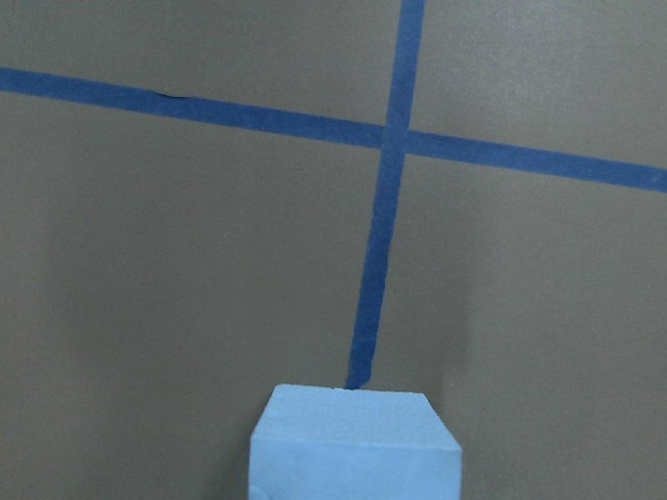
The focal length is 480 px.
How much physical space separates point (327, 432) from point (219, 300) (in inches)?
3.08

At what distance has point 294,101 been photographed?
200mm

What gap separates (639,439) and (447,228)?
0.115 metres

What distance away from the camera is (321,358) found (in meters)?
0.196

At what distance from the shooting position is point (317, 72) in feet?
0.658

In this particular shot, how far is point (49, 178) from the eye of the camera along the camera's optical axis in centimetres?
19.9

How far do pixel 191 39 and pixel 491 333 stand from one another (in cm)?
17.4

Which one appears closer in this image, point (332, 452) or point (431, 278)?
point (332, 452)

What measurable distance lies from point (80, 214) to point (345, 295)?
0.374 ft

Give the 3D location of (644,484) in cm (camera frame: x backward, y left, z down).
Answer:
(-19.3, -12.6, 9.6)

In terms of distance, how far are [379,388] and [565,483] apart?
0.084 m

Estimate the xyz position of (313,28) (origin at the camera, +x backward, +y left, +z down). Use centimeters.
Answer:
(-20.1, 0.9, -9.2)

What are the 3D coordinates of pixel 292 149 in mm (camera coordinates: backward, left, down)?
(-199, 17, -41)

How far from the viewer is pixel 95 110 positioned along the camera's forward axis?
200 mm

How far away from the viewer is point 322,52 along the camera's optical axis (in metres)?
0.201

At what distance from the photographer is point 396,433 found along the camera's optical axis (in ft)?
0.473

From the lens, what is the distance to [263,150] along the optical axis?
19.9 centimetres

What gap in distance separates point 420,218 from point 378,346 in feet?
0.181

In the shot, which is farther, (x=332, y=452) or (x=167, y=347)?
(x=167, y=347)

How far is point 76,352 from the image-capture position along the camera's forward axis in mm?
196
